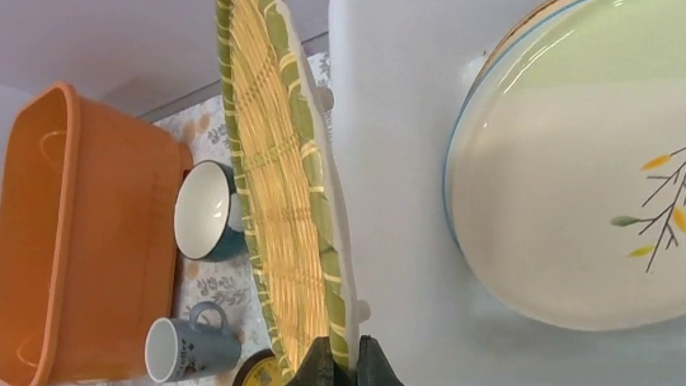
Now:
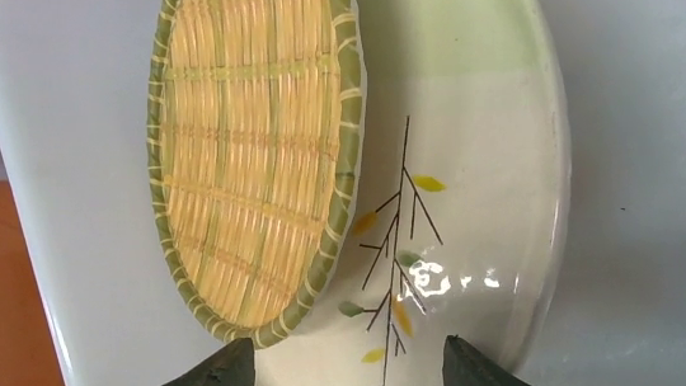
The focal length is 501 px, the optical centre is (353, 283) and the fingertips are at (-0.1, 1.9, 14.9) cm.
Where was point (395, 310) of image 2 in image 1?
[675, 217]
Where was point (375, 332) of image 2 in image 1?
[647, 234]
